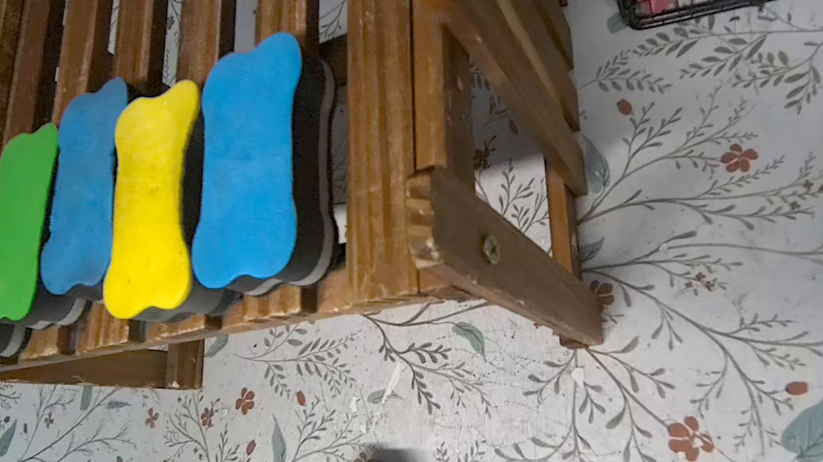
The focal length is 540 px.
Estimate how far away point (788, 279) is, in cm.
24.8
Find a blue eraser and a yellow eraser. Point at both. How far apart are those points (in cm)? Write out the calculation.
Blue eraser: pixel (76, 257), depth ≈ 18.7 cm
Yellow eraser: pixel (150, 257), depth ≈ 16.8 cm
Gap across the image ≈ 3.8 cm
Depth gap = 18.7 - 16.8 = 1.9 cm
Straight-line distance = √(gap across the image² + depth gap²) = √(3.8² + 1.9²) = 4.2 cm
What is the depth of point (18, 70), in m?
0.269
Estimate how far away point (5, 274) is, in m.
0.203
